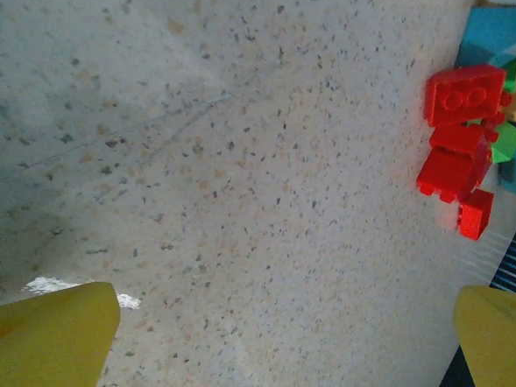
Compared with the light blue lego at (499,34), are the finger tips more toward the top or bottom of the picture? bottom
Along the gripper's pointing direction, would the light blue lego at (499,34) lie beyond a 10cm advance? yes
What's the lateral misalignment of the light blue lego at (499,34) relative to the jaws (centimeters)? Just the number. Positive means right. +14.1
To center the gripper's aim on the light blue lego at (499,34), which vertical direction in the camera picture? up
